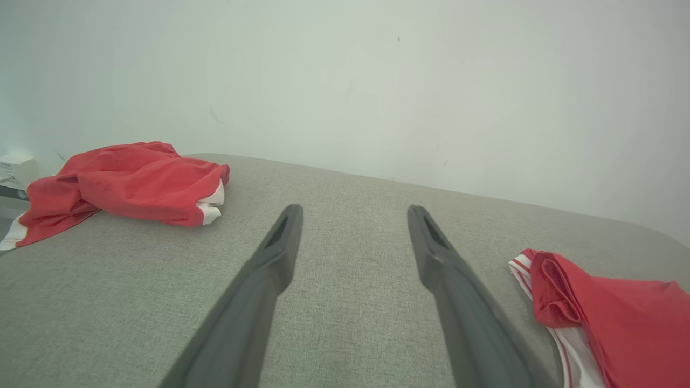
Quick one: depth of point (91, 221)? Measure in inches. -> 11.4 in
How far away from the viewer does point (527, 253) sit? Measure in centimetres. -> 28.7 cm
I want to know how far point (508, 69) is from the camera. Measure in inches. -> 22.5 in
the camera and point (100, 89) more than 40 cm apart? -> yep
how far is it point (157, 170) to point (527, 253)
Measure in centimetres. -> 42.1 cm
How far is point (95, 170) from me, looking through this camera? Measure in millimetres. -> 272 mm
